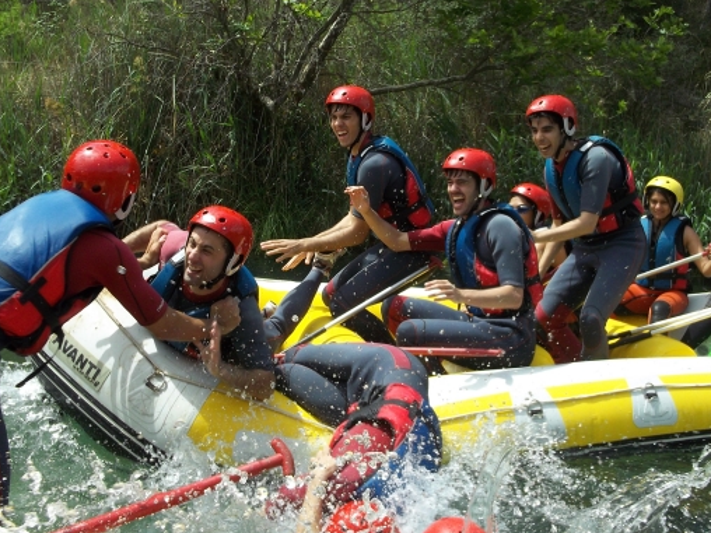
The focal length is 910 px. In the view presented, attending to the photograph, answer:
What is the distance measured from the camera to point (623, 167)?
5.46m

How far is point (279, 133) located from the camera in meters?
9.98

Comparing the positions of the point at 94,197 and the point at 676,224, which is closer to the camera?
the point at 94,197

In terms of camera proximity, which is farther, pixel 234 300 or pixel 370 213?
pixel 370 213

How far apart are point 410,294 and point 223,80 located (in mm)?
4380

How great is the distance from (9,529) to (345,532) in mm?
1122

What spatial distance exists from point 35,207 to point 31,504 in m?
1.55

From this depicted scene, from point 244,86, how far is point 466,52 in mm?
2592

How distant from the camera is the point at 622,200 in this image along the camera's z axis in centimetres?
542

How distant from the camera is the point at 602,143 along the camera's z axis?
209 inches

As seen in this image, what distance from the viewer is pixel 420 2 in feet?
32.3

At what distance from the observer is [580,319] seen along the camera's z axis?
5326 millimetres

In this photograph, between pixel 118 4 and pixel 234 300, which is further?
pixel 118 4

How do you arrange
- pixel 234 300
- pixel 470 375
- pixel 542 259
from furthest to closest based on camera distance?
1. pixel 542 259
2. pixel 470 375
3. pixel 234 300

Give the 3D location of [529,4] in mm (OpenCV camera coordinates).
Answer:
(1771, -2660, 9156)

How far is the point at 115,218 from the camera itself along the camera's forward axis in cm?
357

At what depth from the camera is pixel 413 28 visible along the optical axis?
10.6 meters

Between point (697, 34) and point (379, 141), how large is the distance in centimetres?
1274

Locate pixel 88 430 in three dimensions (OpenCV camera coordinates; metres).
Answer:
(-1.38, 0.85, 4.73)

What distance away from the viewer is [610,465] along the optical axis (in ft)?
15.7

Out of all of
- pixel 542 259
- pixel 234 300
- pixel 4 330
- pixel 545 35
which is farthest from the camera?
pixel 545 35

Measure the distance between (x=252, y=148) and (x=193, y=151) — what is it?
67 centimetres

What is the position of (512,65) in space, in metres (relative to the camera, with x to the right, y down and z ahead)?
(1.70, -2.18, 9.76)
